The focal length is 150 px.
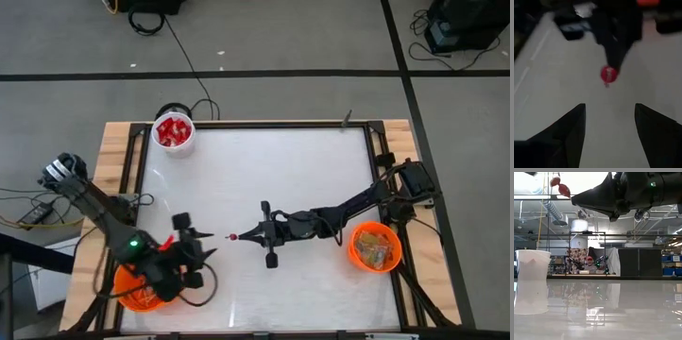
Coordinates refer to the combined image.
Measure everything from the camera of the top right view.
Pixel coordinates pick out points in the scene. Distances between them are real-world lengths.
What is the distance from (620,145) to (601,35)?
213 mm

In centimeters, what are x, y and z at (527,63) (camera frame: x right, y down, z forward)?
(-26.3, -7.7, 56.0)

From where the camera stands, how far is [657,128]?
0.07 m

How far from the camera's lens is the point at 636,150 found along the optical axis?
0.28 m

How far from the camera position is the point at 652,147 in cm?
7.9

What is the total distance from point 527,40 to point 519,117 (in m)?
0.37

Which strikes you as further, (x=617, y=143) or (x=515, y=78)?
(x=515, y=78)

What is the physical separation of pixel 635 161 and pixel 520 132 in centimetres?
29.6

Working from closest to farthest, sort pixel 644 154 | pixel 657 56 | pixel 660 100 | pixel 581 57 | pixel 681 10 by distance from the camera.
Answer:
1. pixel 681 10
2. pixel 644 154
3. pixel 660 100
4. pixel 657 56
5. pixel 581 57

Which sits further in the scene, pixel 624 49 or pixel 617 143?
pixel 617 143

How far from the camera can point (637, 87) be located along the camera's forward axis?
1.182ft

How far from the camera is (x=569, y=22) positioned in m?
0.23

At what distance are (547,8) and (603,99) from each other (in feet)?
1.99

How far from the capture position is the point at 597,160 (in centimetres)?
29.6

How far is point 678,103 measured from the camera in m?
0.31

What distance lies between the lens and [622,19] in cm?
20.3

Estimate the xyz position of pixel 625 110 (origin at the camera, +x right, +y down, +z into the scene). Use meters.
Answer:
(0.061, 0.060, 0.337)
